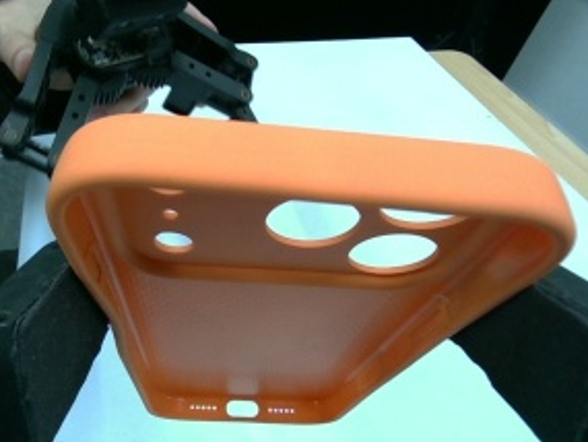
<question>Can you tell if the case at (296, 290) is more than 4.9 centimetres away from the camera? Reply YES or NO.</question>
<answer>YES</answer>
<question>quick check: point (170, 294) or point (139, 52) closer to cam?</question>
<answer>Point (170, 294)</answer>
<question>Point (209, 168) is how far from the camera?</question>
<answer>Approximately 5.2 centimetres</answer>
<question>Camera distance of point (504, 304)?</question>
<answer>Approximately 8.4 centimetres</answer>
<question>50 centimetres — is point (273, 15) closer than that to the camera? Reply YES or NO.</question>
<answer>NO</answer>
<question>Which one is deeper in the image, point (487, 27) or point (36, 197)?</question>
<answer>Point (487, 27)</answer>
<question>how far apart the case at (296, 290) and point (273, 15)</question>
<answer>Approximately 121.8 centimetres</answer>
